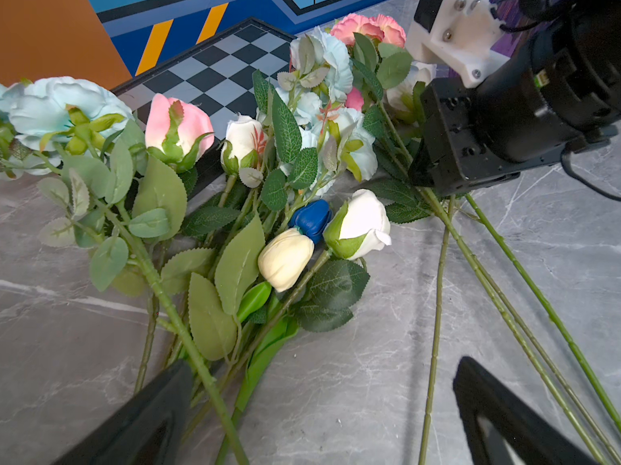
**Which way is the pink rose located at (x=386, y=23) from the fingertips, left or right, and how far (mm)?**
right: 64 mm

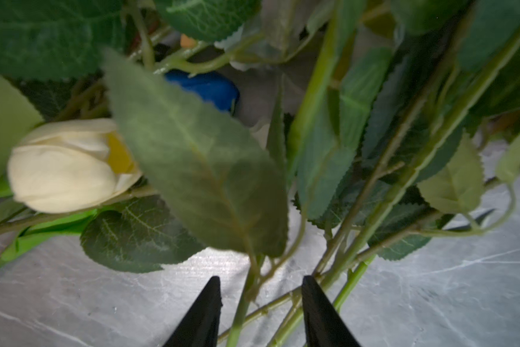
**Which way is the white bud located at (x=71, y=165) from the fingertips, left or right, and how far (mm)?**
left: 68 mm

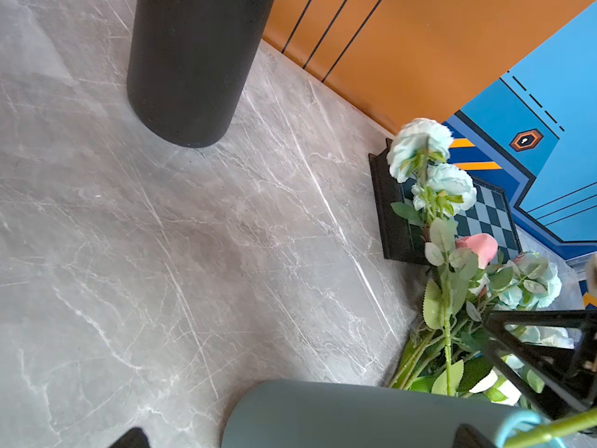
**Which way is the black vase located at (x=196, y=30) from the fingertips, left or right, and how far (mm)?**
left: 75 mm

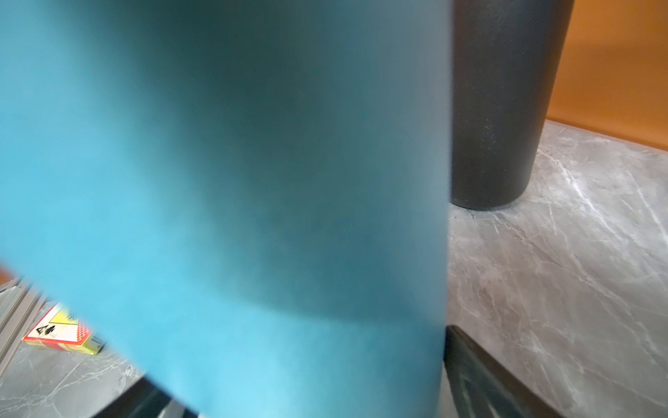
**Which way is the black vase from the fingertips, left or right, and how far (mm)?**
right: 121 mm

